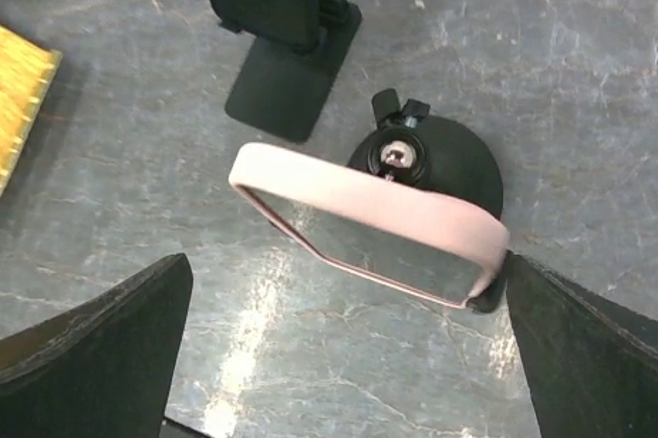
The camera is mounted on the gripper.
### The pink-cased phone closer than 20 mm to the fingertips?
Nope.

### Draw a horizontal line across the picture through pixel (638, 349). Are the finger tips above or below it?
In the picture, the finger tips are above pixel (638, 349).

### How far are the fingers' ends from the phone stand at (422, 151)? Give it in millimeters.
Around 91 mm to the phone stand at (422, 151).

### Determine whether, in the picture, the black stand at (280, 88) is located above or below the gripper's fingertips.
In the picture, the black stand at (280, 88) is above the gripper's fingertips.

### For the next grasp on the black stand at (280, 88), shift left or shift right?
The black stand at (280, 88)? left.

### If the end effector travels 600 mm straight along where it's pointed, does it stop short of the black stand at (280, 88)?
Nope.

